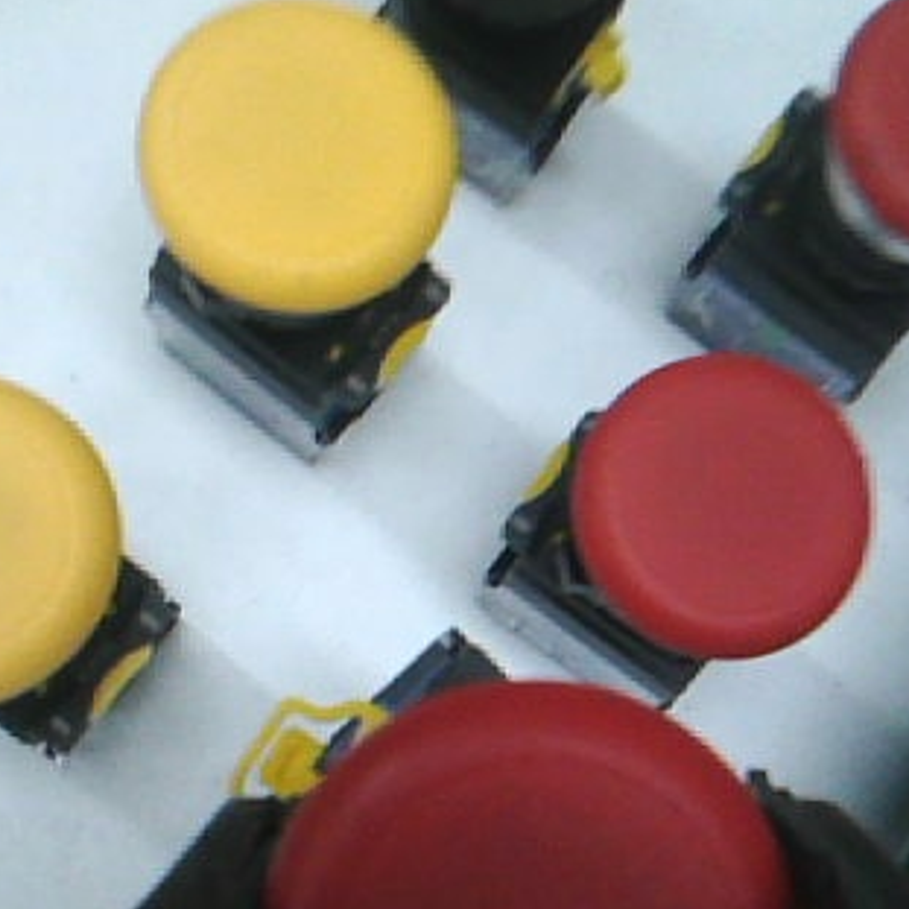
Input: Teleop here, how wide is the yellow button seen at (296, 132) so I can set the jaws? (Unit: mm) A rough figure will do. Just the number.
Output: 37
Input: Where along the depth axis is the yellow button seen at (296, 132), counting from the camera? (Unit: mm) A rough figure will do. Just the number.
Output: 172
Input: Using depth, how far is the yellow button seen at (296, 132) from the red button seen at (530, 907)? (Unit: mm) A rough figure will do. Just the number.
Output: 106
